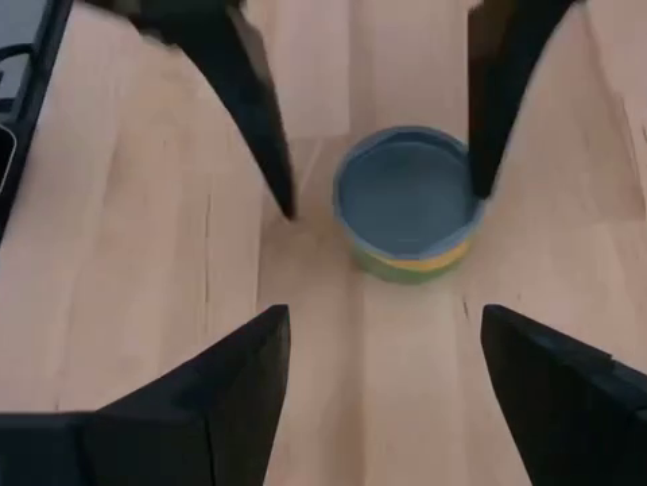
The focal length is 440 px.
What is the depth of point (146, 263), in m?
0.221
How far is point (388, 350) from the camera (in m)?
0.192
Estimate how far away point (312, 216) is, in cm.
22.0
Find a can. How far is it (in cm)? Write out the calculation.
Position in the image: (406, 203)
Endpoints: (386, 129), (430, 278)
Span in the image = √((430 − 386)² + (278 − 129)²) = 155 px
Actual span ≈ 6.7 cm
Depth = focal length × actual span ÷ span in the image = 440 × 6.7 ÷ 155 = 19.0 cm
